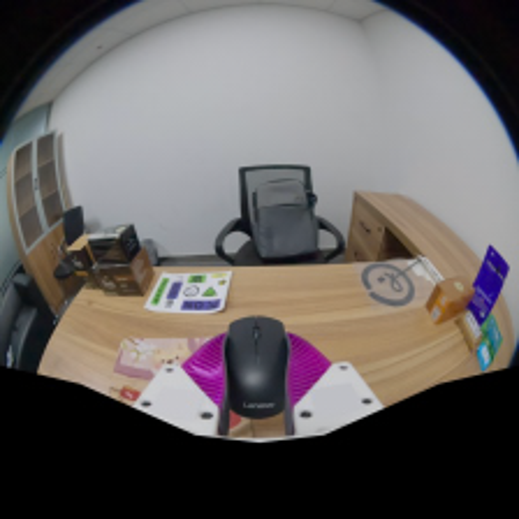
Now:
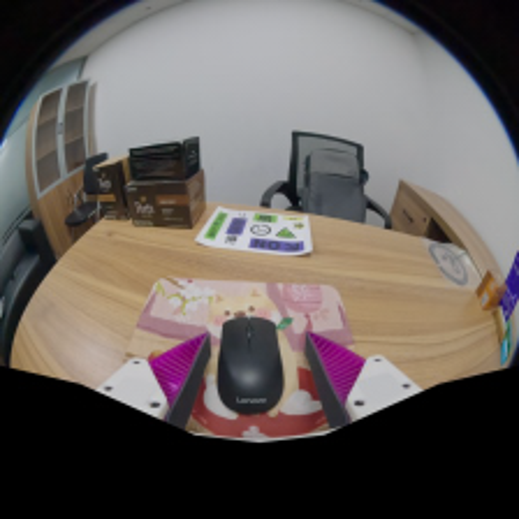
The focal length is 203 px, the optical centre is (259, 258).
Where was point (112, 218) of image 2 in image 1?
[89, 288]
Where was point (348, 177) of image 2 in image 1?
[295, 204]
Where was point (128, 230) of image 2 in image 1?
[101, 299]
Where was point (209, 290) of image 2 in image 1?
[153, 346]
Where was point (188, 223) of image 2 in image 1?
[140, 292]
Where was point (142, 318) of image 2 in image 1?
[116, 365]
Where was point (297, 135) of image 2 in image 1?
[244, 171]
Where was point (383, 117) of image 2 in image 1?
[332, 128]
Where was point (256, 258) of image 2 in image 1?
[184, 318]
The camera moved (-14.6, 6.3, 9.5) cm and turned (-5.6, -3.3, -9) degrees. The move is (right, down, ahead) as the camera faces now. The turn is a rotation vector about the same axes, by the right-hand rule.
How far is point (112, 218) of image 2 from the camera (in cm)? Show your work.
Match in image 1: (89, 288)
Lens distortion: too large to triangulate
Depth by eye ≈ 40.0 cm
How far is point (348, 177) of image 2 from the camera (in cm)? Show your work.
Match in image 1: (295, 204)
Lens distortion: too large to triangulate
Depth by eye ≈ 88.0 cm
